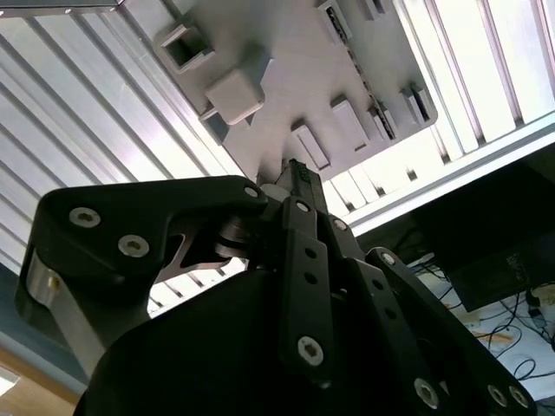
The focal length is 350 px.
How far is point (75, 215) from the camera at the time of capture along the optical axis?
7.8cm

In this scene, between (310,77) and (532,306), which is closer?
(310,77)

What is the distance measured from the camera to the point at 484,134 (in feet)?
1.196

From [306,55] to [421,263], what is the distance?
105.2 cm

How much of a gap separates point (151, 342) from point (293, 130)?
312 millimetres

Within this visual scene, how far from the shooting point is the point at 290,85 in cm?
33.9

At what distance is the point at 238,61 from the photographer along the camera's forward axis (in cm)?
33.0

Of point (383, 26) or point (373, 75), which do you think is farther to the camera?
point (373, 75)

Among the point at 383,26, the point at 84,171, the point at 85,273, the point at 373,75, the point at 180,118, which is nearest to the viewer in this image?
the point at 85,273

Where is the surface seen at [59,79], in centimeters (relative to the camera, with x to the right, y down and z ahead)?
(-22.3, -12.9, 34.9)

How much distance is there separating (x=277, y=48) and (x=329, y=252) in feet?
0.868

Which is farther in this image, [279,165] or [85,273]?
[279,165]

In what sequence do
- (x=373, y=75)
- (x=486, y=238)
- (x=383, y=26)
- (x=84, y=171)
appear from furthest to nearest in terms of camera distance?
(x=486, y=238) → (x=84, y=171) → (x=373, y=75) → (x=383, y=26)

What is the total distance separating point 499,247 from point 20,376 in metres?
1.249

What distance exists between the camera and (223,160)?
0.392 meters

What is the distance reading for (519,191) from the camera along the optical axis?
3.670 ft

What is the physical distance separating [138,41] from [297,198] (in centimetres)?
29.1

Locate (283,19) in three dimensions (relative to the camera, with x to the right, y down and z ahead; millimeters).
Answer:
(6, -169, 310)

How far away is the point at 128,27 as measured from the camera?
0.323 m

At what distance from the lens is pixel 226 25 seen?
1.033 feet

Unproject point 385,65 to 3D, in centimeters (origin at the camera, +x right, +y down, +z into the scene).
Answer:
(10.4, -13.4, 32.6)

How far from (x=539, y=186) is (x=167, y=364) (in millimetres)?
1338

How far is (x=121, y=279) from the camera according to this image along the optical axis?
7.2 cm
